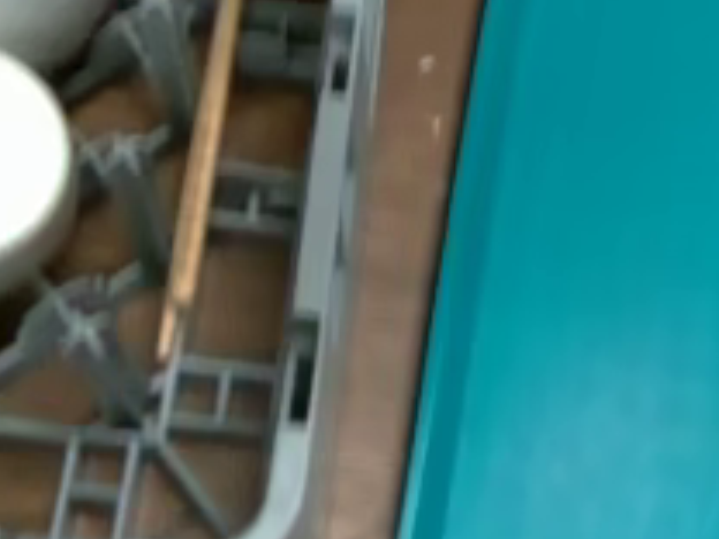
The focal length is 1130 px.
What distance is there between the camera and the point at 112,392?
13.47 inches

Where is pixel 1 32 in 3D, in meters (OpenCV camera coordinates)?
(-0.107, -0.072, 0.343)

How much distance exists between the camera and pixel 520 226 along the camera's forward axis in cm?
41.4

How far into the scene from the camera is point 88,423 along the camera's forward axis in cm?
37.7

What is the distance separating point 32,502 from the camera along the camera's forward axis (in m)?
0.372

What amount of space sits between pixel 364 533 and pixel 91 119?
0.589 feet

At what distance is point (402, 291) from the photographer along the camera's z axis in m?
0.405

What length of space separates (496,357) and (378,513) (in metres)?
0.067

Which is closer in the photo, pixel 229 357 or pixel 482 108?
pixel 229 357

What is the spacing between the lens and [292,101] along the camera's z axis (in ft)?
1.403

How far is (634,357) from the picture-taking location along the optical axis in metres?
0.397

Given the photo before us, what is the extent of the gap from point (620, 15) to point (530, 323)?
5.50 inches

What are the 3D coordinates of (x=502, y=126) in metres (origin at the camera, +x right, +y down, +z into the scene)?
(0.056, -0.055, 0.428)

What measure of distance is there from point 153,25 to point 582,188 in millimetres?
172

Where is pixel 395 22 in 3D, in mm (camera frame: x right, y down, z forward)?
(15, -99, 444)

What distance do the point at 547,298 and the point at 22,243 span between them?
0.628 feet

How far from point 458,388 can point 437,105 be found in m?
0.113

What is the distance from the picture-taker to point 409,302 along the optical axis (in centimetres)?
40.4

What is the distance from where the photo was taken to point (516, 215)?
0.415m

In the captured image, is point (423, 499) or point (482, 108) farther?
point (482, 108)
